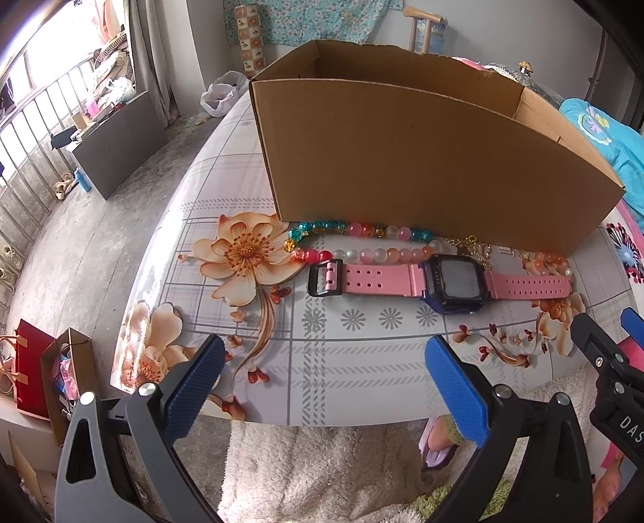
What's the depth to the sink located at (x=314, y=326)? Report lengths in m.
There isn't a sink in this view.

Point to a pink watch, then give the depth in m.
(x=443, y=282), 0.148 m

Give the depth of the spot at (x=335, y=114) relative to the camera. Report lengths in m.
0.110 m.

